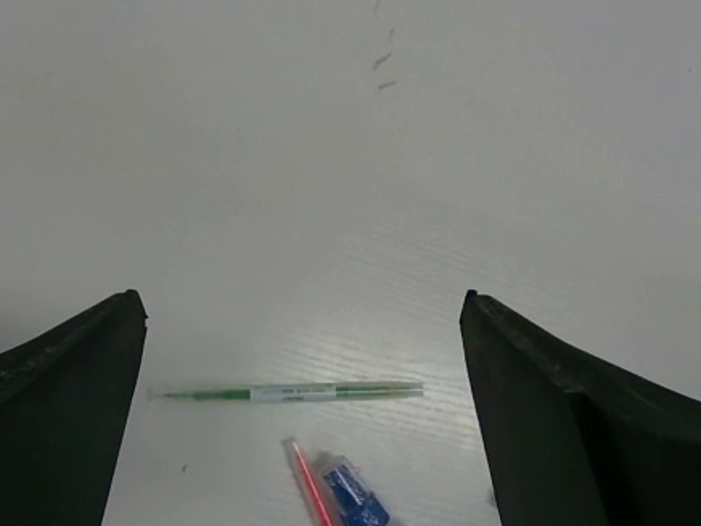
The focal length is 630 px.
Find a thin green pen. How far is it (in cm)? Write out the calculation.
Position in the image: (290, 393)
Edges: (153, 396), (423, 389)
Size in the image = sqrt((423 - 153)**2 + (396 - 389)**2) = 270 px
True size ~ 15.3 cm
Depth = focal length * true size / size in the image = 630 * 15.3 / 270 = 35.7 cm
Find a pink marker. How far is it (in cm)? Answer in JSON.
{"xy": [314, 497], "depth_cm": 34.1}
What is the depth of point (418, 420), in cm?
36.5
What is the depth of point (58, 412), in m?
0.10
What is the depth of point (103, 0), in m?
0.39
